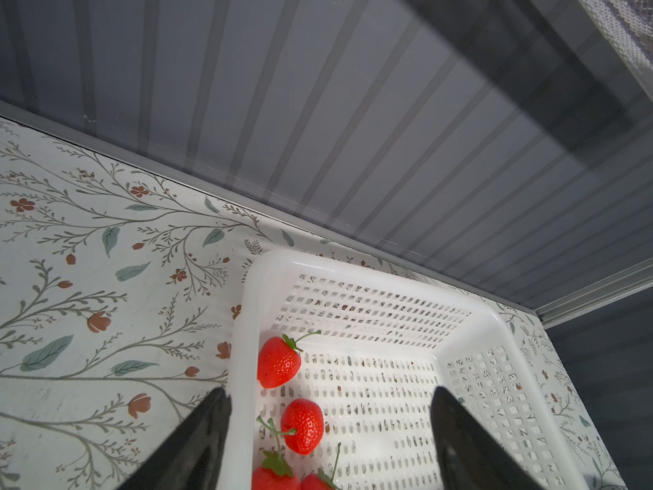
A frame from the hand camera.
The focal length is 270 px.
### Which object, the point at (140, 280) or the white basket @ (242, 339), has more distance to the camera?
point at (140, 280)

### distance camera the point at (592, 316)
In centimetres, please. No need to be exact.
64

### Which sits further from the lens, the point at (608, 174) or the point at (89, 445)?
point at (608, 174)

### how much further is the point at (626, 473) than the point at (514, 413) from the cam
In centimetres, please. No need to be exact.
21

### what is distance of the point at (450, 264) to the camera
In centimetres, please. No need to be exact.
57

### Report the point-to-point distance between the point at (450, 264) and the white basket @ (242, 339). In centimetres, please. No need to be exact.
50

